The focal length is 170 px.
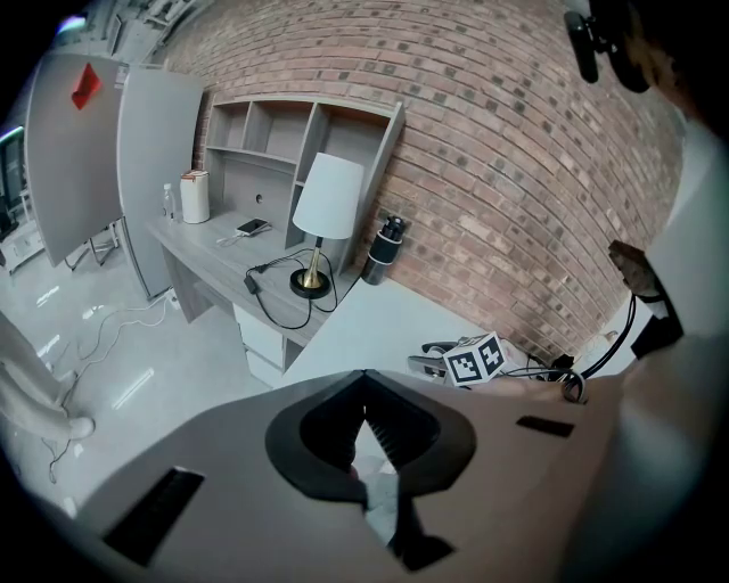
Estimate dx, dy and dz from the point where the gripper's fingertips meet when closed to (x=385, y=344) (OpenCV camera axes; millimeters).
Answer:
(54, 101, 342)

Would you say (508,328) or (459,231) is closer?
(459,231)

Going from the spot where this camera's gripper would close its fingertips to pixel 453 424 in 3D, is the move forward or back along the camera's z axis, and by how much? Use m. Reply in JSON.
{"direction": "back", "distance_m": 0.062}

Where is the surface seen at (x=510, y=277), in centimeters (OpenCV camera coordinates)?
(58.6, -4.2, 55.9)

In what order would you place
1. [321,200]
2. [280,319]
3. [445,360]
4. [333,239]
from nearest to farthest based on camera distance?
[445,360] < [321,200] < [280,319] < [333,239]

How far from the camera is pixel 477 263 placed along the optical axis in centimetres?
58.6

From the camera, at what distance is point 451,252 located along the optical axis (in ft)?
1.982

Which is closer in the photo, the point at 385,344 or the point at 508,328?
the point at 385,344

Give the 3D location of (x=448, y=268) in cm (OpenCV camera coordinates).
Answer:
(33.6, -7.7, 63.6)

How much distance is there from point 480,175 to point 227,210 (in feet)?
3.937

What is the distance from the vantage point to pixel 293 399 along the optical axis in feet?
0.223

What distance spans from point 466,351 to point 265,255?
0.668m

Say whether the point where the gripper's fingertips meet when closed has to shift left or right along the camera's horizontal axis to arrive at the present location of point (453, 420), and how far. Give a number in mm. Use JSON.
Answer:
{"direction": "right", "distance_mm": 26}

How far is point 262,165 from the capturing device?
63.5cm

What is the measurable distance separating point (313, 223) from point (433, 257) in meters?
0.473

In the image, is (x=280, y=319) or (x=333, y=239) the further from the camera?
(x=333, y=239)

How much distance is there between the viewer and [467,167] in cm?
45.2

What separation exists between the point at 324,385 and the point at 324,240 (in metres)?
0.711

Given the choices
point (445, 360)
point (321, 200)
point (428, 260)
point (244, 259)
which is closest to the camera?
point (445, 360)

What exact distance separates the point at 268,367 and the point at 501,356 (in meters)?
0.790

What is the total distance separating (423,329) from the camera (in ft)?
1.815

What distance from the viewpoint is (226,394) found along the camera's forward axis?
2.293 feet

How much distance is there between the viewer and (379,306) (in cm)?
56.7

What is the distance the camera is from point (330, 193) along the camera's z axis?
13.43 inches

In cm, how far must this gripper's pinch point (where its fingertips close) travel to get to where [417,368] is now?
30.0

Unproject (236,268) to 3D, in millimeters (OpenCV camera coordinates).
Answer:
(-411, -64, 486)

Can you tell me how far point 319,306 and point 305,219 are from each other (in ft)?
0.826
